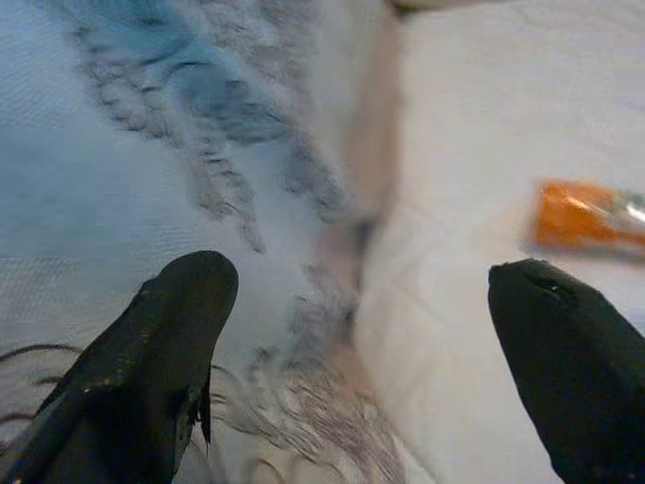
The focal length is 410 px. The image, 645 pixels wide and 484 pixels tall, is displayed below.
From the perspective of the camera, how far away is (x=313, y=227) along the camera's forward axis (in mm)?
314

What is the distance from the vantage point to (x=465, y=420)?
0.296 meters

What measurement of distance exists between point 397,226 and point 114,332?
411 millimetres

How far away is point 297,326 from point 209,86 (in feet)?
0.486

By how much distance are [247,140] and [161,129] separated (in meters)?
0.068

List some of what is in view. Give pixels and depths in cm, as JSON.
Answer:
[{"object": "bottle", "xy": [585, 213], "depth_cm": 33.4}]

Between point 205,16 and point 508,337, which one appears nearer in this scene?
point 508,337

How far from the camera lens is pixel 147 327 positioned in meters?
0.067

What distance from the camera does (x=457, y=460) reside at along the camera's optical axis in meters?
0.282

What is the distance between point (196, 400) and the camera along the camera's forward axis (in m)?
0.079

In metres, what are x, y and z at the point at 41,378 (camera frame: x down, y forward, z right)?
(0.036, 0.111, -0.076)

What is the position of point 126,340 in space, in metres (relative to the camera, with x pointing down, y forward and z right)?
(0.015, 0.065, -0.031)

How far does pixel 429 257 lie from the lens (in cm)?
41.1

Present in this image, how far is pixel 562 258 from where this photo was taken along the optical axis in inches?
14.35

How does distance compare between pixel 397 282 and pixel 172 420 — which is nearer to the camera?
pixel 172 420

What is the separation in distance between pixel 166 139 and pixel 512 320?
0.148 meters

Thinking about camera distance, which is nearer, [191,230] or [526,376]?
[526,376]

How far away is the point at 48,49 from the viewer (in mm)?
133
